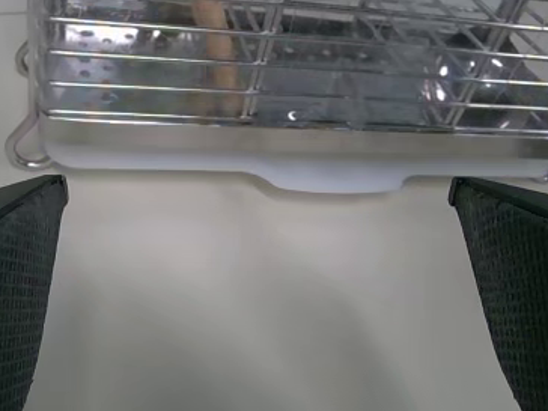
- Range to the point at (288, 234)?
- approximately 19.9 centimetres
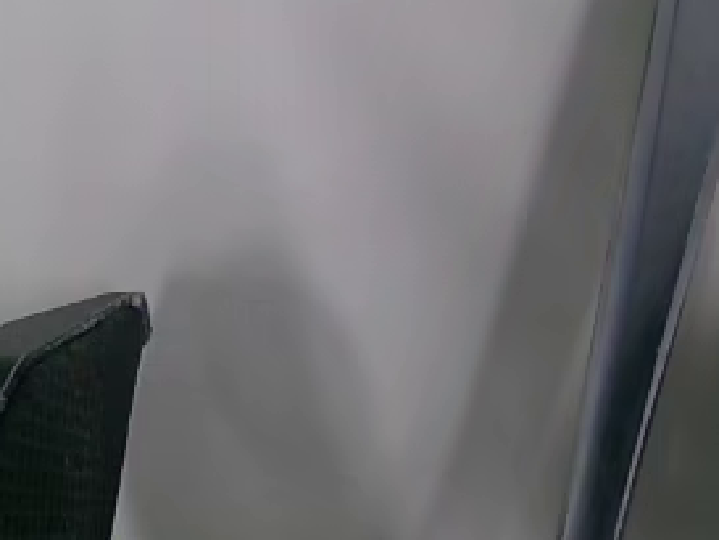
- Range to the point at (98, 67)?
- approximately 11.2 centimetres
